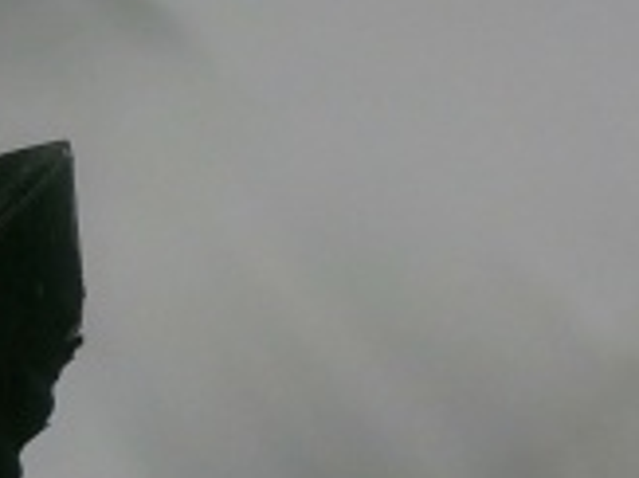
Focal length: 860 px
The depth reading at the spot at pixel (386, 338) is 0.249 m.
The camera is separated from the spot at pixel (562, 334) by 0.246 m.
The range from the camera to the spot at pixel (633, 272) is 0.257 m.
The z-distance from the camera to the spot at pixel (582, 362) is 0.241 m.
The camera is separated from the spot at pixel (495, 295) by 0.255 m.
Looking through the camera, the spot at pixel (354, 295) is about 0.257 m away.
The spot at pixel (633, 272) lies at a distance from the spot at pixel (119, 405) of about 0.154 m.
